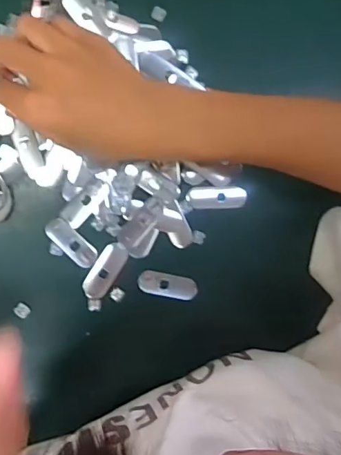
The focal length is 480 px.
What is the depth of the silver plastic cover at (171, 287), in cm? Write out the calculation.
Edges: (137, 279), (198, 291)
Real span ≈ 5.2 cm
Apparent span = √((198 − 137)² + (291 − 279)²) = 62 px
Distance = focal length × real span / apparent span = 480 × 5.2 / 62 = 40.3 cm
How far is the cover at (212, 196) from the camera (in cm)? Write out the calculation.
Edges: (185, 198), (247, 197)
Real span ≈ 5.3 cm
Apparent span = √((247 − 185)² + (198 − 197)²) = 62 px
Distance = focal length × real span / apparent span = 480 × 5.3 / 62 = 41.0 cm
